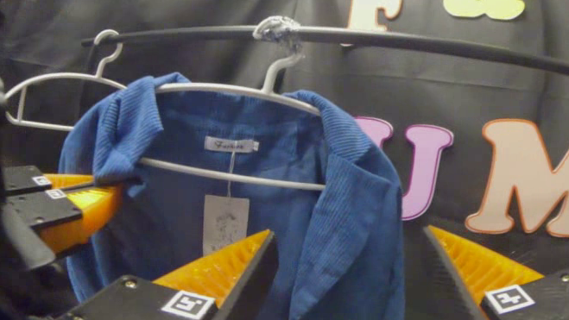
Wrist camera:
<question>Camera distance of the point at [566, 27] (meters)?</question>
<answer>0.306 meters</answer>
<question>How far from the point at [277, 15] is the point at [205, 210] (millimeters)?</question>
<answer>909 millimeters</answer>
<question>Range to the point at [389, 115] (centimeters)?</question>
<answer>66.0 centimeters</answer>
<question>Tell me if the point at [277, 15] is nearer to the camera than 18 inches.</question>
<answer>no</answer>
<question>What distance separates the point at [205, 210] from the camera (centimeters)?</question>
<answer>27.1 centimeters</answer>
